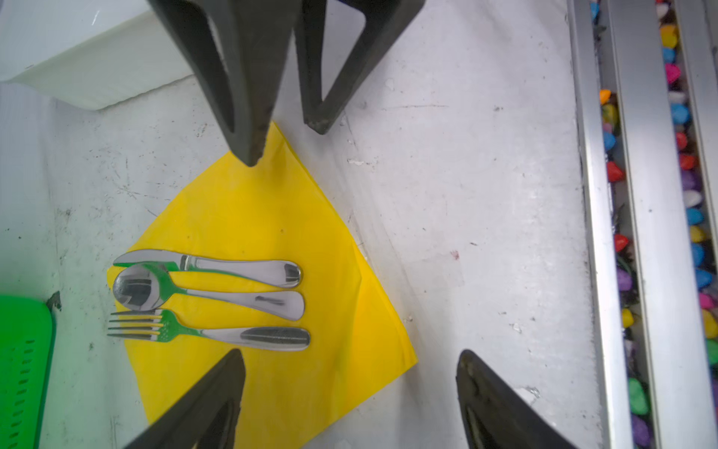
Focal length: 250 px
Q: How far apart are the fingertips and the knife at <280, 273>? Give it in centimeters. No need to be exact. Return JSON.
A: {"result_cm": 10}
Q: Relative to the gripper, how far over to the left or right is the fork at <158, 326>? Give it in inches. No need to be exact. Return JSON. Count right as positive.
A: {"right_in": -6}
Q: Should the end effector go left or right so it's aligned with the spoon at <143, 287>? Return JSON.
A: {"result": "left"}
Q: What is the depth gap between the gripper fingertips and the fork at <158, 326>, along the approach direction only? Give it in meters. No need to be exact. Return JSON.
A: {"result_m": 0.08}
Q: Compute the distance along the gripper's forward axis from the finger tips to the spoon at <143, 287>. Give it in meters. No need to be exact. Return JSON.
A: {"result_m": 0.09}
